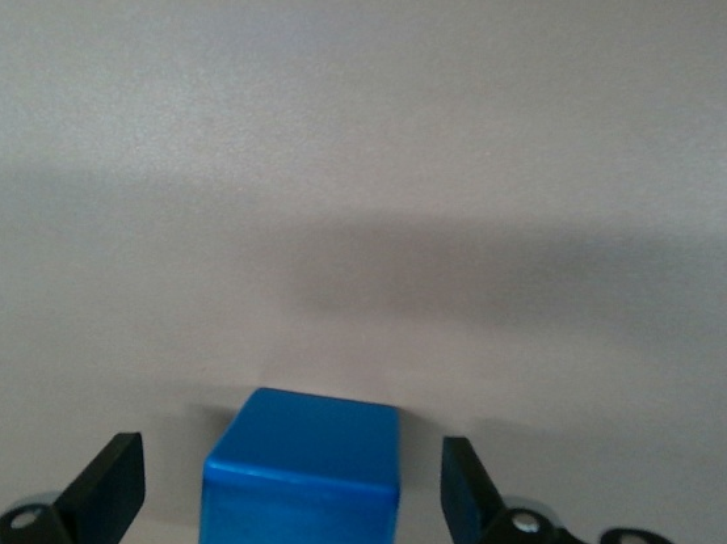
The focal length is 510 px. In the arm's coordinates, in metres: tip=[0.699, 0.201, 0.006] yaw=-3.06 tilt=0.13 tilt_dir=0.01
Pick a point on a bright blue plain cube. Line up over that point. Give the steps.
Bright blue plain cube: at (301, 484)
Going straight down, the gripper lands at: (297, 448)
Error right in the image ≈ 0.008 m
Error up in the image ≈ 0.009 m (as if seen from straight overhead; perspective puts the point's pixel below the landing spot)
Image right, in the arm's axes = (cos(yaw), sin(yaw)) = (cos(-3.06), sin(-3.06)) = (-0.997, -0.082)
Image up, in the arm's axes = (-sin(yaw), cos(yaw)) = (0.082, -0.997)
Move = error right × image right + error up × image up = 0.008 × (-0.997, -0.082) + 0.009 × (0.082, -0.997) = (-0.007, -0.010) m
Target = tip + move = (0.699, 0.201) + (-0.007, -0.010) = (0.692, 0.191) m
Length of the move = √((-0.007)² + (-0.010)²) = 0.012 m
Lined up before the move (within 0.02 m)? 0.012 < 0.02, so yes
